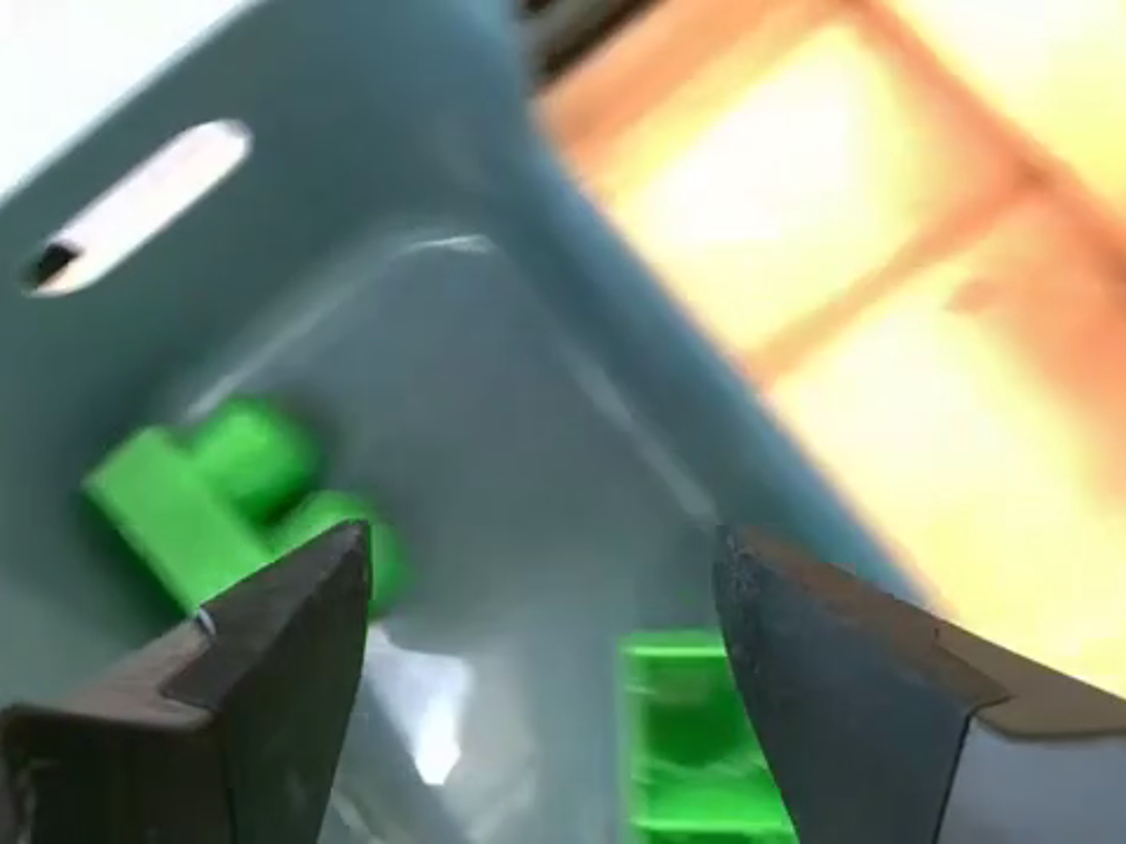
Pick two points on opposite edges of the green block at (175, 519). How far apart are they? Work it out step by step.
Physical size ≈ 2.1 cm
Edge pixels: (136, 552), (210, 491)
Size in the image = sqrt((210 - 136)^2 + (552 - 491)^2) = 96 px
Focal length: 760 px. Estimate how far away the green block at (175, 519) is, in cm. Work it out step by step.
Depth = focal length * physical size / size in the image = 760 * 2.1 / 96 = 16.6 cm
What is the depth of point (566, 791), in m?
0.17
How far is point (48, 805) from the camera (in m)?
0.04
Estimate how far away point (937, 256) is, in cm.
17.9
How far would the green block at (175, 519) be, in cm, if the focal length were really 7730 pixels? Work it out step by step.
Depth = focal length * physical size / size in the image = 7730 * 2.1 / 96 = 169.1 cm
